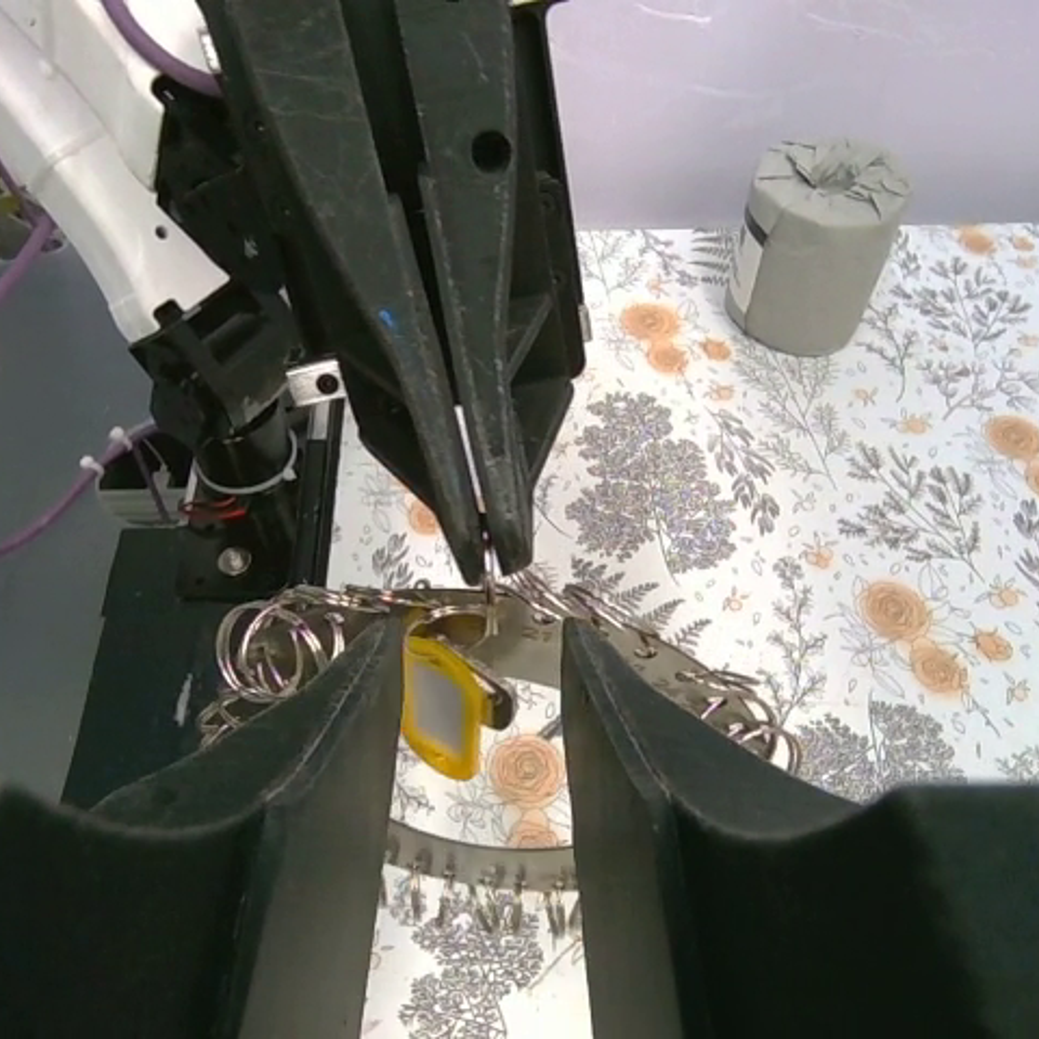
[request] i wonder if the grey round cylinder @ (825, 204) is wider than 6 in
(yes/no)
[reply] no
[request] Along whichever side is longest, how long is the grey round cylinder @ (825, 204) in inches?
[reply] My estimate is 6 in.
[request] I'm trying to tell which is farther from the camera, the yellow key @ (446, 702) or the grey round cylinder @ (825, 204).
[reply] The grey round cylinder, I'd say.
